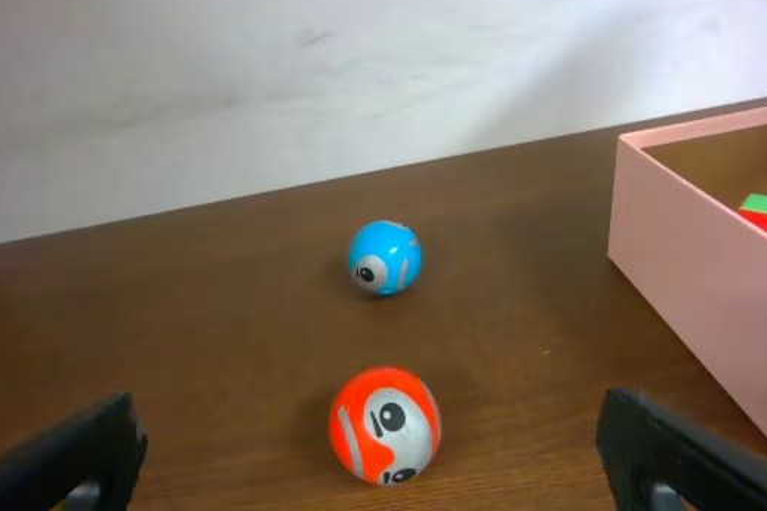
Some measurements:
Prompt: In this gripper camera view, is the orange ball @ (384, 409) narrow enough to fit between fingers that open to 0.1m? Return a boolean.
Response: true

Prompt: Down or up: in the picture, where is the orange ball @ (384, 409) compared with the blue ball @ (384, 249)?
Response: down

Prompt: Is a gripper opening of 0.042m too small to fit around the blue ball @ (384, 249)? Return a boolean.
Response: true

